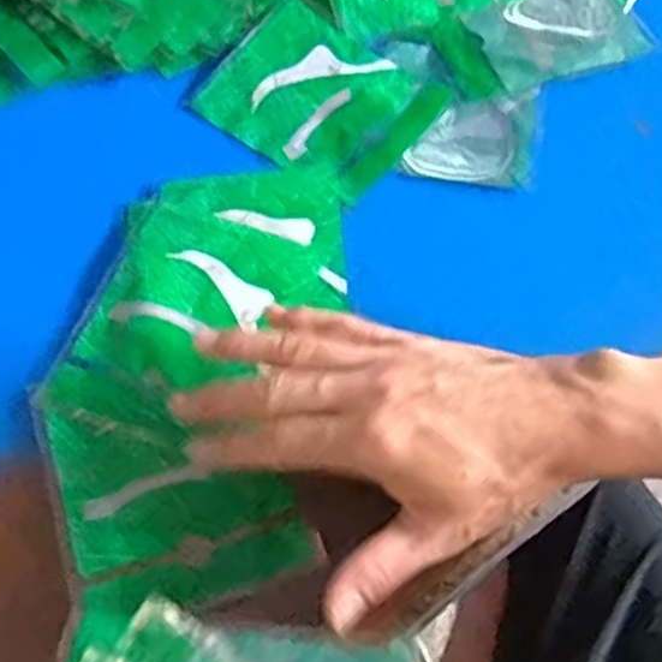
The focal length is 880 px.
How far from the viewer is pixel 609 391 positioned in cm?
35.9

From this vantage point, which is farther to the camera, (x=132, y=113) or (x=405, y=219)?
(x=132, y=113)

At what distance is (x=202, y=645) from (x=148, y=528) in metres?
0.09

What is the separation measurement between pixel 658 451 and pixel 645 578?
302mm

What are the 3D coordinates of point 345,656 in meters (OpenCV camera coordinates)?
(0.006, 0.126, 0.339)

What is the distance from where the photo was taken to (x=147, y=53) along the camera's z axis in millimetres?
559

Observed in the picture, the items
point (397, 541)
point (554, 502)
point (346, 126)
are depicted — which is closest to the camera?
point (397, 541)

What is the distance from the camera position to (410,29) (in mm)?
569

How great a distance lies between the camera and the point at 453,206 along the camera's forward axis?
50.6cm

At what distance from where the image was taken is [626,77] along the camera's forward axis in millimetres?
544

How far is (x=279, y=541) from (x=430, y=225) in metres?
0.20

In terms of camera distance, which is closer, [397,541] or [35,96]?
[397,541]

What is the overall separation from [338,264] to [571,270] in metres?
0.13

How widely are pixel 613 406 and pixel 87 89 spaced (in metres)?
0.38

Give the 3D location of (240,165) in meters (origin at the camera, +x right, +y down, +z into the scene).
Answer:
(-0.052, -0.096, 0.519)

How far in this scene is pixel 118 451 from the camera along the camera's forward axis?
42.6 centimetres

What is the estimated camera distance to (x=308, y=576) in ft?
1.29

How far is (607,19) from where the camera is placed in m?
0.57

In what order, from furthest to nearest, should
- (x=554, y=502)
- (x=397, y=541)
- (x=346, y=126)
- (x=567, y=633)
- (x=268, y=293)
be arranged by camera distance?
1. (x=567, y=633)
2. (x=346, y=126)
3. (x=268, y=293)
4. (x=554, y=502)
5. (x=397, y=541)

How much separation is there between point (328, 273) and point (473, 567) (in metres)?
0.17

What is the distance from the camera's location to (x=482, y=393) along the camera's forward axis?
365 mm

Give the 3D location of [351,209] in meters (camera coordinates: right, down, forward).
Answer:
(0.012, -0.068, 0.499)

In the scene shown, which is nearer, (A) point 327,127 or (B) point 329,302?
(B) point 329,302
